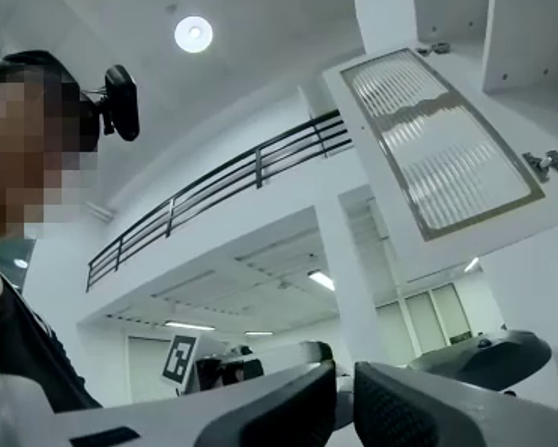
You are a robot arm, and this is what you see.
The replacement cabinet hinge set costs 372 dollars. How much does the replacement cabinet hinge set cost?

372 dollars

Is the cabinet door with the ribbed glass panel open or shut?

The cabinet door is open.

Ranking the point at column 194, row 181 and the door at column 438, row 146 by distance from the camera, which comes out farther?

point at column 194, row 181

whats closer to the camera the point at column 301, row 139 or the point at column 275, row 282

point at column 301, row 139

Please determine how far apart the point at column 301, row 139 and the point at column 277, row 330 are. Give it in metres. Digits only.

5.2

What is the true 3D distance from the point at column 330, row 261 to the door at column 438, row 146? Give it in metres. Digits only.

1.4

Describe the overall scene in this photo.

The view looks upward inside a white room with a high ceiling, lights and an upper level edged by a dark railing. Dark gripper fingers are at the bottom, and a cabinet with a ribbed glass panel is at the upper right. Part of a person with a blurred face and a black device on their head is at the left.

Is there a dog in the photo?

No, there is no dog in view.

